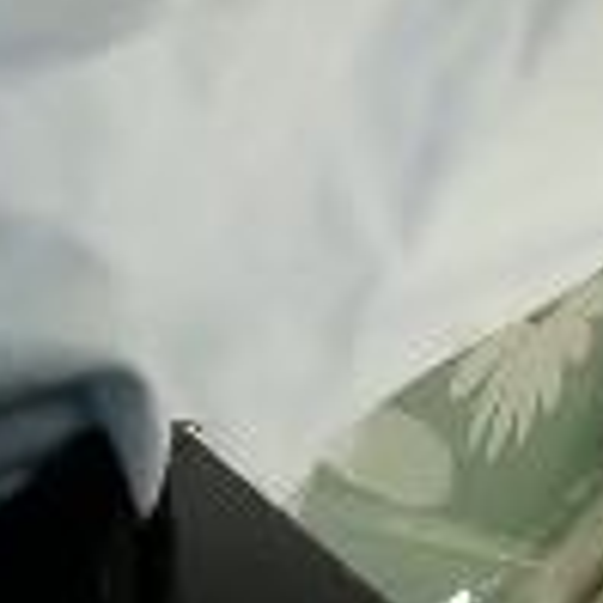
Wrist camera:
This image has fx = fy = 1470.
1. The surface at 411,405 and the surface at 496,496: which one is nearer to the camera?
The surface at 411,405.
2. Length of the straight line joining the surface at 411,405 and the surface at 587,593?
233 millimetres.
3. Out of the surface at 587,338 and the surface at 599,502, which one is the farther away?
The surface at 599,502.
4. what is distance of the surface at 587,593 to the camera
583 millimetres.
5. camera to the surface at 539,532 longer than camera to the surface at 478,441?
Yes.
